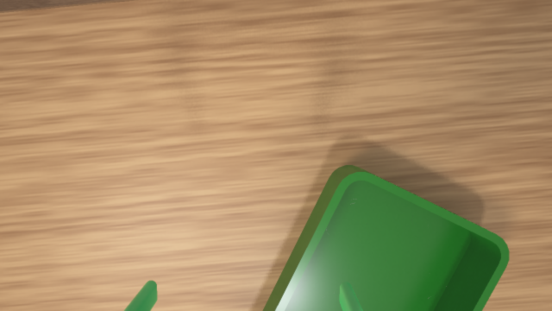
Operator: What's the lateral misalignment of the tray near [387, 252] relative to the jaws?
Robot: right by 9.1 cm
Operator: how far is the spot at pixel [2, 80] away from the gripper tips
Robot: 23.5 cm
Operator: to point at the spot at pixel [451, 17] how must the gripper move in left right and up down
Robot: right by 13.1 cm, then up by 13.9 cm
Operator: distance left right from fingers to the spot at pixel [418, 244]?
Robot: right by 11.3 cm
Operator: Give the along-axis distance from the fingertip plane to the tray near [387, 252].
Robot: 10.8 cm
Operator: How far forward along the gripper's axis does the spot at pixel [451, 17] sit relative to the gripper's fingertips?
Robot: 11.2 cm
